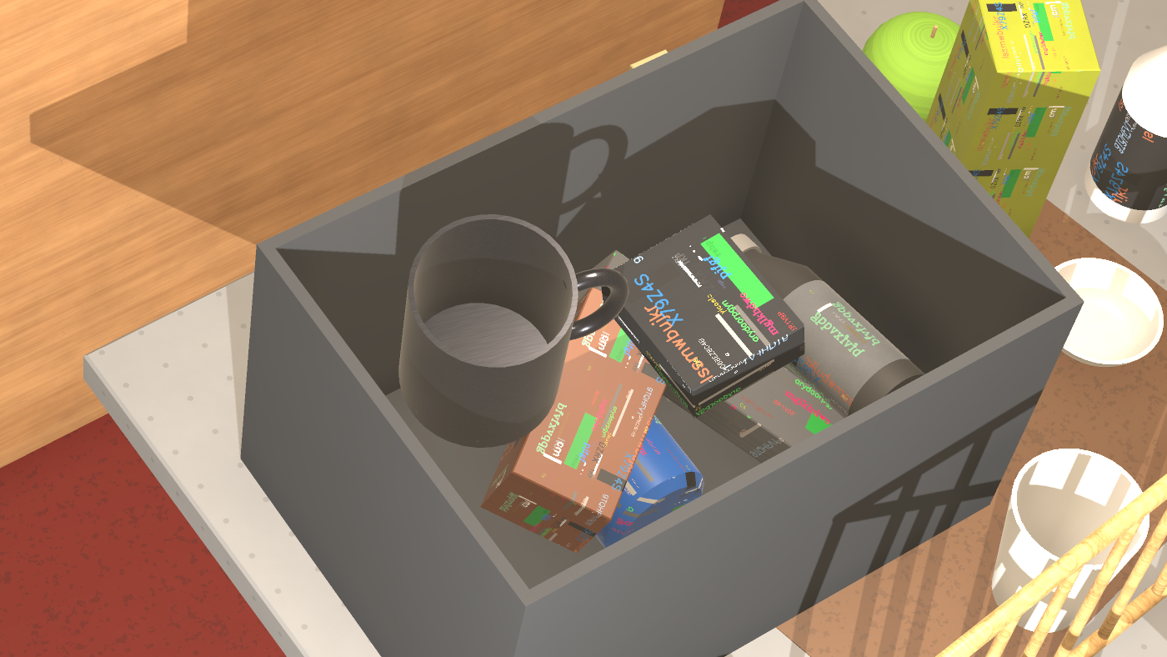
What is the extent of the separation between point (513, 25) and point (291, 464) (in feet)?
2.663

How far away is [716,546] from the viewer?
1.650 metres

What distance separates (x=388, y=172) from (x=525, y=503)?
0.858m

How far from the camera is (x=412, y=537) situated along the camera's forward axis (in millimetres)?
1644

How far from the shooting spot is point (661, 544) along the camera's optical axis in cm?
159.7

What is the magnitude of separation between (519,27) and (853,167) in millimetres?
716

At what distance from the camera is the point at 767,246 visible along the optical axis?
1968mm

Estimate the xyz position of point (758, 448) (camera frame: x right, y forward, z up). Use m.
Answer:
(0.105, 1.842, -0.072)

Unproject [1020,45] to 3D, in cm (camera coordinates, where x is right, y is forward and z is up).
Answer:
(26.6, 186.0, 17.2)

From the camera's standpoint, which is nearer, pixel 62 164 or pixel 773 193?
pixel 773 193

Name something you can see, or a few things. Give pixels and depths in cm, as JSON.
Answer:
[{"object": "mug", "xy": [493, 317], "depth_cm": 173.3}]

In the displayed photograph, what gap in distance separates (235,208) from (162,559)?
11.59 inches

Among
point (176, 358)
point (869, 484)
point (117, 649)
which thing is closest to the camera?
point (869, 484)

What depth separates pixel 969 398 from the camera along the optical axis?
1715mm

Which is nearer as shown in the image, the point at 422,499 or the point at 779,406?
the point at 422,499

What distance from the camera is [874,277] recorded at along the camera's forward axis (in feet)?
6.139

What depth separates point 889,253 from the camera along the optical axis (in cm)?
184.6

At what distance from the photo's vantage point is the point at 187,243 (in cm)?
243.4
